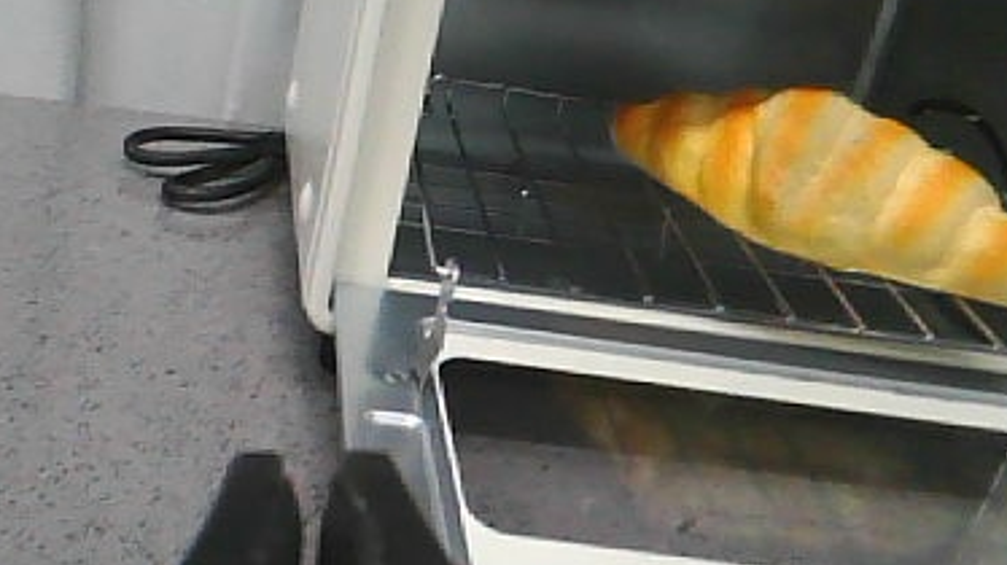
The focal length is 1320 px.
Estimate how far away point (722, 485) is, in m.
0.448
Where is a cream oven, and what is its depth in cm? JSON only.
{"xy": [819, 515], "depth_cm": 44.0}
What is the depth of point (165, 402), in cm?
44.9
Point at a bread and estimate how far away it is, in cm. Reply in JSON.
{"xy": [819, 178], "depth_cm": 44.2}
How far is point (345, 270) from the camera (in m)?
0.455
